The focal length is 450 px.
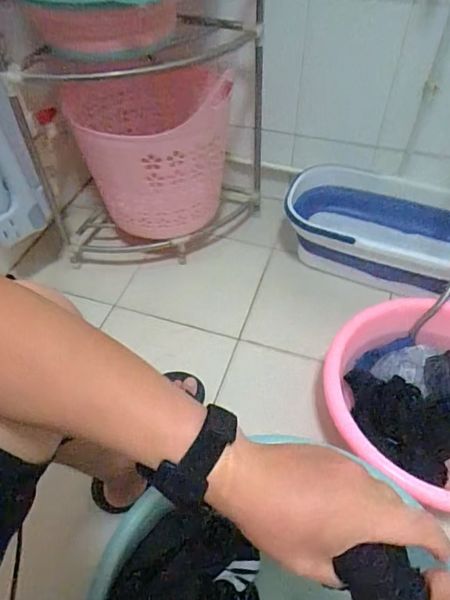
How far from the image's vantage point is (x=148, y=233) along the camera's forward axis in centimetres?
106.1

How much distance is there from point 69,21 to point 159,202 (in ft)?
1.180

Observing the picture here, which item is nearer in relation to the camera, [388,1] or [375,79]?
[388,1]

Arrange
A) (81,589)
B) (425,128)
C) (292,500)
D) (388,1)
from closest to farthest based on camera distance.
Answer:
(292,500)
(81,589)
(388,1)
(425,128)

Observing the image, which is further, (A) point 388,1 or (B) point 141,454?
(A) point 388,1

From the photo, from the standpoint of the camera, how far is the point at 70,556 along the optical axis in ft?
2.321

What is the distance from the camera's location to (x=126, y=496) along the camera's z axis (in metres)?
0.707

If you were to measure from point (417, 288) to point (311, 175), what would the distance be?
0.365 m

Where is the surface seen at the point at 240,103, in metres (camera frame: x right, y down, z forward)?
(0.035, -0.459, 1.056)

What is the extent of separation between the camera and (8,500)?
394mm

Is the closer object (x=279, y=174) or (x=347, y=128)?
(x=347, y=128)

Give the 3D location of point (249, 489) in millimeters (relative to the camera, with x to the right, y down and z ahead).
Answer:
(16, 125, 298)

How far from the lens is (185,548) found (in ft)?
1.847

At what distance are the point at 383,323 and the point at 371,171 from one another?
0.407 m

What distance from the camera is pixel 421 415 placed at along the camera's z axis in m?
0.788

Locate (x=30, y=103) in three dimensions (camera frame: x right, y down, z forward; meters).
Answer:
(-0.421, -0.425, 0.975)

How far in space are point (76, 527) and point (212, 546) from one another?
0.278 metres

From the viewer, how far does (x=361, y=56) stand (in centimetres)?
99.0

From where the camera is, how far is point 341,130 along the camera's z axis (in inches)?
41.98

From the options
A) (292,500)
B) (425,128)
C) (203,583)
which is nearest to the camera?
(292,500)

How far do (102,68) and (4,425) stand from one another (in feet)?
2.219

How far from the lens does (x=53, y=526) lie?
28.38 inches

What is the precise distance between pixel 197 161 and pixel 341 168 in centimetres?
37.5
